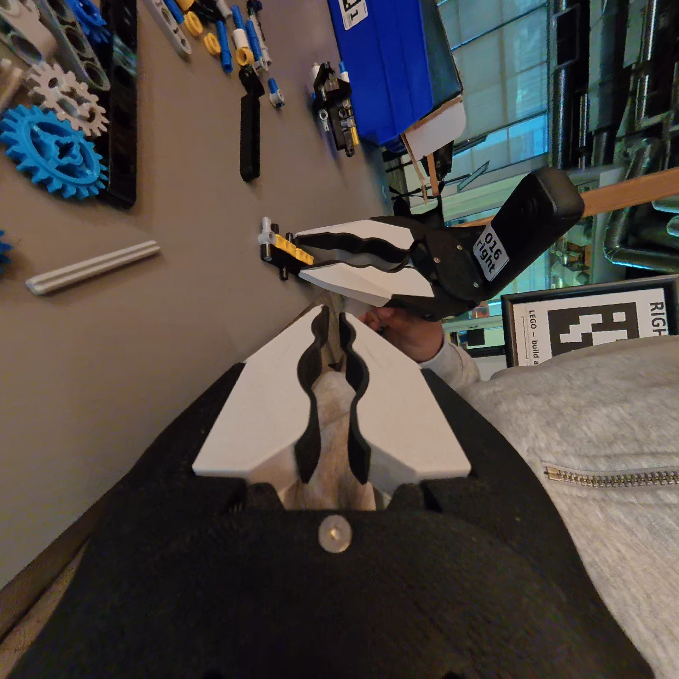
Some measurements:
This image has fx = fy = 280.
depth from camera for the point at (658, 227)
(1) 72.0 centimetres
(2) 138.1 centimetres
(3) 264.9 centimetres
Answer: 3
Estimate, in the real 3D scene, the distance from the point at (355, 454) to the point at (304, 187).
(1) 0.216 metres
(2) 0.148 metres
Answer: 1
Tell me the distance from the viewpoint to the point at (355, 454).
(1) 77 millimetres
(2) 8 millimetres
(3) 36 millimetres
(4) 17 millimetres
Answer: 1
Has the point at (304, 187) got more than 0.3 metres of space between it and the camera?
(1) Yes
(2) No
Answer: 2
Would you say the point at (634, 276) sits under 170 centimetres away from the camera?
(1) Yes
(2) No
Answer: 2
